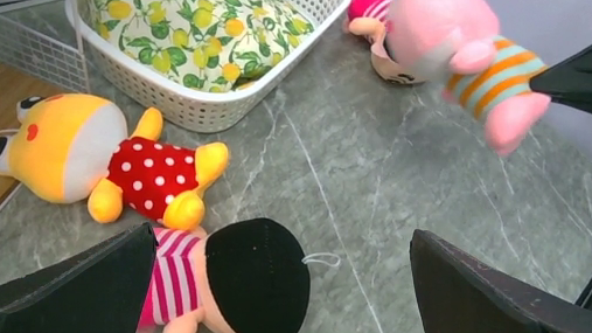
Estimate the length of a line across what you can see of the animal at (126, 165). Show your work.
Physical size ≈ 17.1 cm
Edges: (20, 123), (202, 195)
Apparent size = √((202 − 20)² + (195 − 123)²) = 196 px
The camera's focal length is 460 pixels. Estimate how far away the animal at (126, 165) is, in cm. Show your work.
Depth = focal length × physical size ÷ apparent size = 460 × 17.1 ÷ 196 = 40.1 cm
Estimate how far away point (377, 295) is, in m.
0.478
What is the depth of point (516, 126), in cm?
36.9
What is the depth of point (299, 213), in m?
0.509
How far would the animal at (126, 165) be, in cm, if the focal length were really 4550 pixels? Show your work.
Depth = focal length × physical size ÷ apparent size = 4550 × 17.1 ÷ 196 = 397.0 cm
